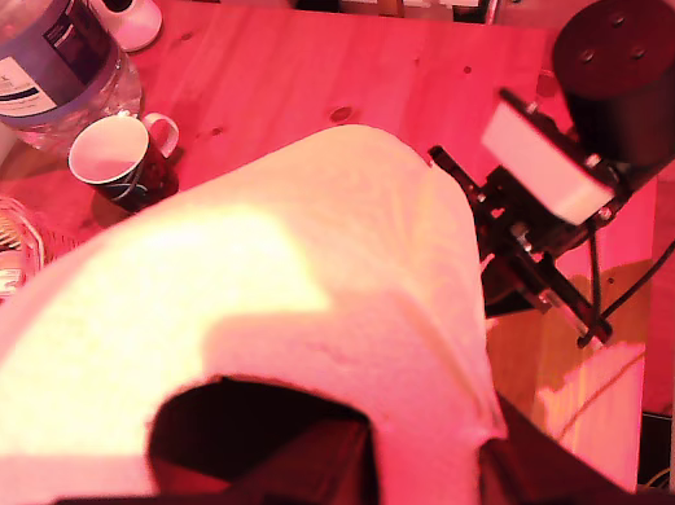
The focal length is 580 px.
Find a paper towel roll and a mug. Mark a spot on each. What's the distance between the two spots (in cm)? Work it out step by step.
Paper towel roll: pixel (315, 271), depth ≈ 8.8 cm
Mug: pixel (117, 158), depth ≈ 60.4 cm
Difference in the image plane ≈ 29.3 cm
Depth difference = 60.4 − 8.8 = 51.6 cm
Total distance = √(difference in the image plane² + depth difference²) = √(29.3² + 51.6²) = 59.3 cm
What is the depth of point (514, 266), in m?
0.34
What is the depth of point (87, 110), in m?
0.63
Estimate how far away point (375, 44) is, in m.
0.72
